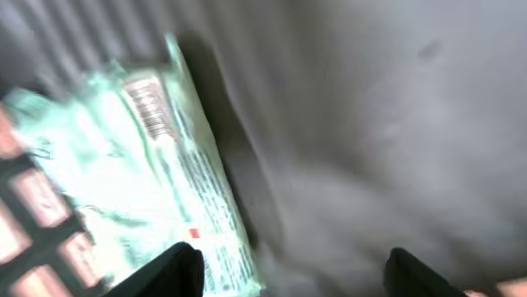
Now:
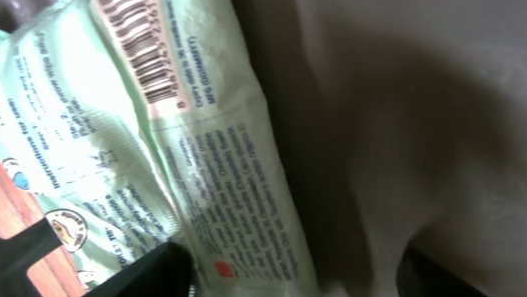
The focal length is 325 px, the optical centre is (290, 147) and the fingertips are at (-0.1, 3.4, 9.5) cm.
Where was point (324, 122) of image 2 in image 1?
[245, 144]
